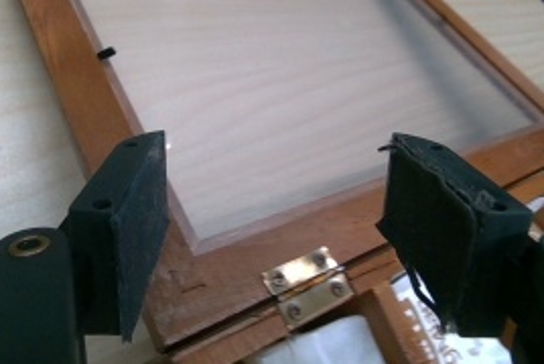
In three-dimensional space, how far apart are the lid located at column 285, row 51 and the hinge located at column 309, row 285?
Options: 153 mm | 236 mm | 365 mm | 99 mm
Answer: 153 mm
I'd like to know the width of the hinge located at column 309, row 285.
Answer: 15 mm
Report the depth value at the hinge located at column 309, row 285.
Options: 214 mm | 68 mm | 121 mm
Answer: 121 mm
